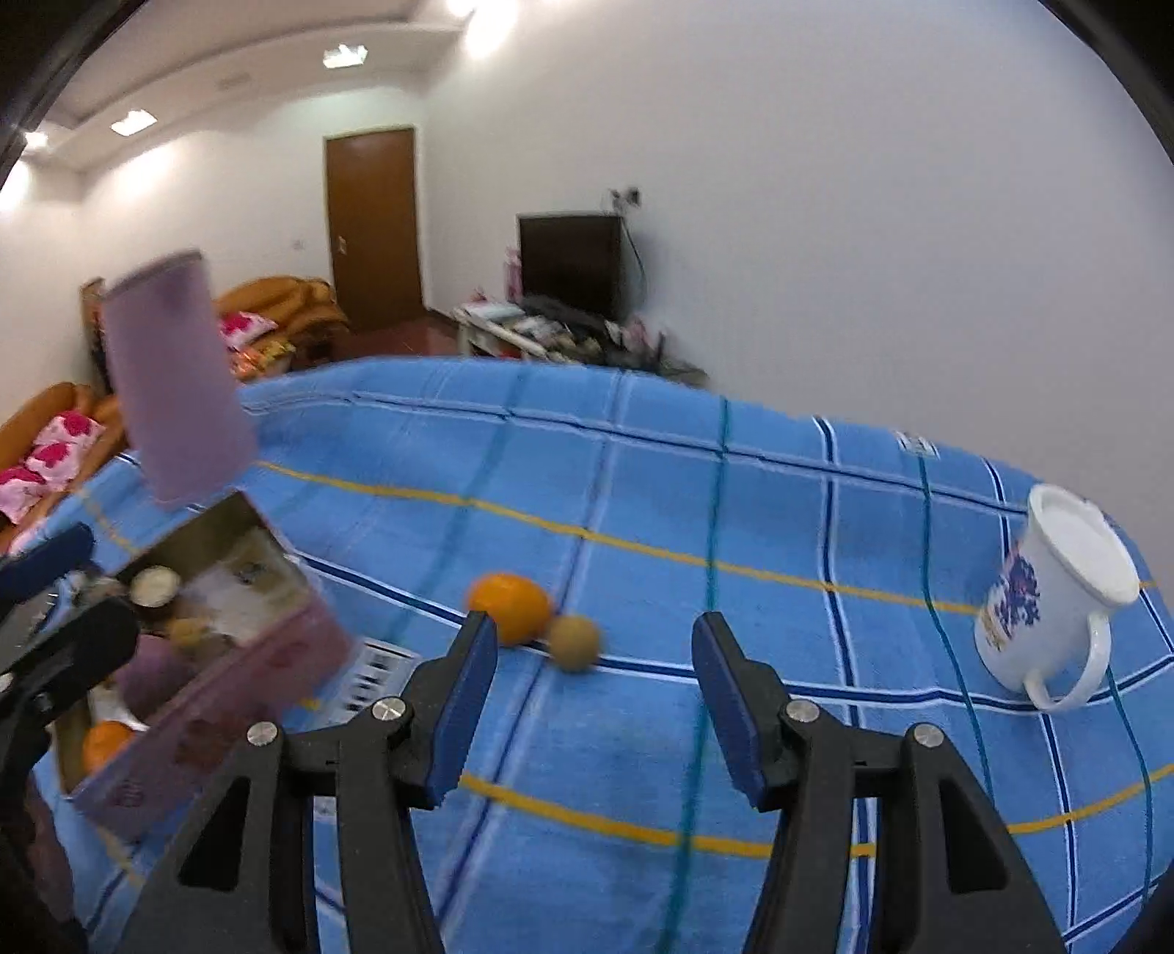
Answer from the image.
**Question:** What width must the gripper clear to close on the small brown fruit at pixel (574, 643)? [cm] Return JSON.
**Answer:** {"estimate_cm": 2.5}

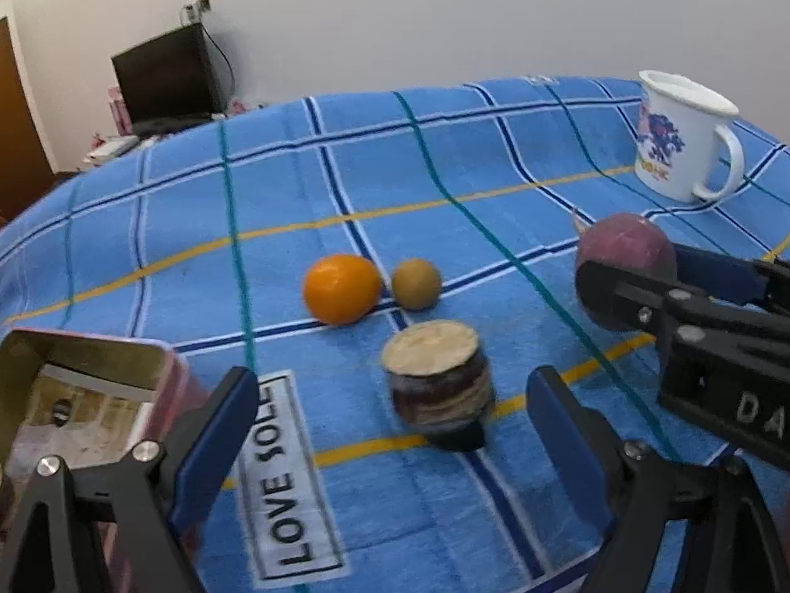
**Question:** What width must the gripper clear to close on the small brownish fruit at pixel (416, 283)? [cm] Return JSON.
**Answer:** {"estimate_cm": 2.6}

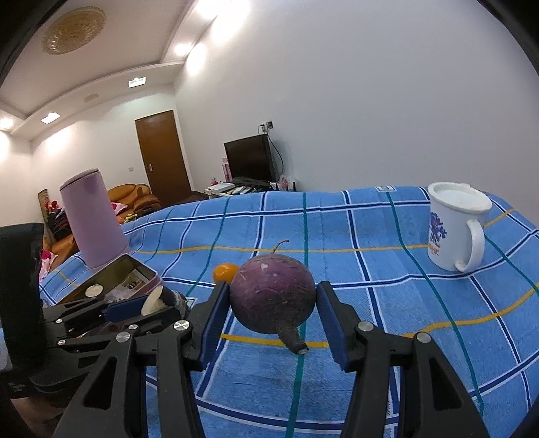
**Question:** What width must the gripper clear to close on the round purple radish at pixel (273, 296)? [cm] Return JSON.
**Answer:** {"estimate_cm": 4.8}

